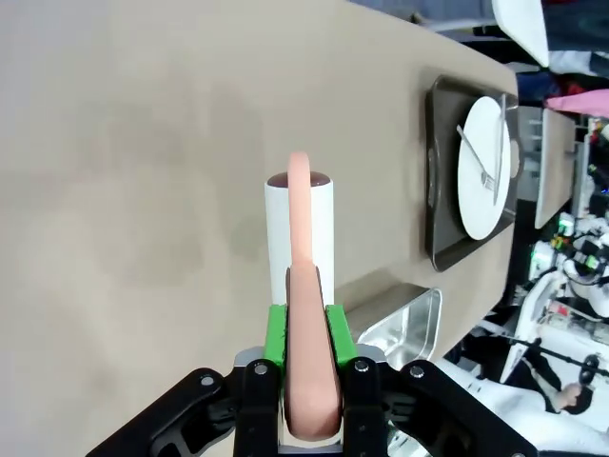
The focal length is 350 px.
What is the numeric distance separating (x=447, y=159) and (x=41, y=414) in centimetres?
59.1

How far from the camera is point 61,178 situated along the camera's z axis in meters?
0.198

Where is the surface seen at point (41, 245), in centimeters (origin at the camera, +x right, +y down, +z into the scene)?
(-18.6, 0.8, 19.5)

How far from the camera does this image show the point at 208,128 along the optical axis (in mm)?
262

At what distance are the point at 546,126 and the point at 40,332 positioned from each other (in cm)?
184.2

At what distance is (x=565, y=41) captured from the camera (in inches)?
40.80

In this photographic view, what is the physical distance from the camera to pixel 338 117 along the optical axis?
344 millimetres

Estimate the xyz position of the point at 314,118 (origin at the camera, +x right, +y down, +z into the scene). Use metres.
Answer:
(0.010, -0.113, 0.326)

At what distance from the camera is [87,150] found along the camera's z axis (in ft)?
0.677

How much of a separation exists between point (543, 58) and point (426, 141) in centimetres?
95.4

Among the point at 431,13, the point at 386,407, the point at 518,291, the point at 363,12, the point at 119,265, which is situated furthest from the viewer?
the point at 518,291

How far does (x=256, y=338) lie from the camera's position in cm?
33.3

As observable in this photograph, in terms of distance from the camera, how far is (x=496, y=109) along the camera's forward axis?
555mm

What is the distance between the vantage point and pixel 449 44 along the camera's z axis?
1.498 feet

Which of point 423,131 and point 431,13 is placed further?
point 431,13

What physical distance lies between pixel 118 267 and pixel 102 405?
128 mm

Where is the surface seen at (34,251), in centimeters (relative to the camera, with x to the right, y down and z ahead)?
(-19.1, 1.3, 19.3)

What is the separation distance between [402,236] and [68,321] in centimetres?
40.1

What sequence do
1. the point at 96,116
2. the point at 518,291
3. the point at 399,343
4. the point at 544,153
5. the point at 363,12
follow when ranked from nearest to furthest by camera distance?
the point at 96,116, the point at 363,12, the point at 399,343, the point at 544,153, the point at 518,291

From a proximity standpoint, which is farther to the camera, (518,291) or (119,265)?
(518,291)

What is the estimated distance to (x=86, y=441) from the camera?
0.229 metres

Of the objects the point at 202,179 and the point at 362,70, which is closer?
the point at 202,179

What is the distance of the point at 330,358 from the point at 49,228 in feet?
0.692
